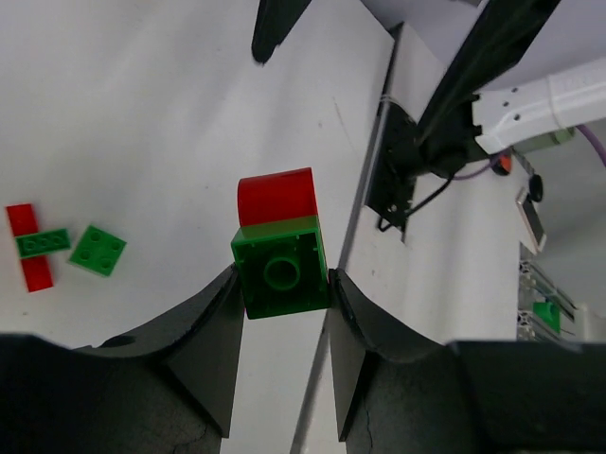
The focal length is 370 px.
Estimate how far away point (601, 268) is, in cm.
128.5
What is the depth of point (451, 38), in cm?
67.5
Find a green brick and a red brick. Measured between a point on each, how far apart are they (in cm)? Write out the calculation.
Green brick: pixel (279, 274), depth: about 13.5 cm
Red brick: pixel (276, 197), depth: about 14.9 cm
Gap in the image plane: about 3.0 cm
Depth gap = 14.9 - 13.5 = 1.4 cm
Total distance = sqrt(gap in the image plane^2 + depth gap^2) = sqrt(3.0^2 + 1.4^2) = 3.3 cm
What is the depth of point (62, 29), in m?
0.316
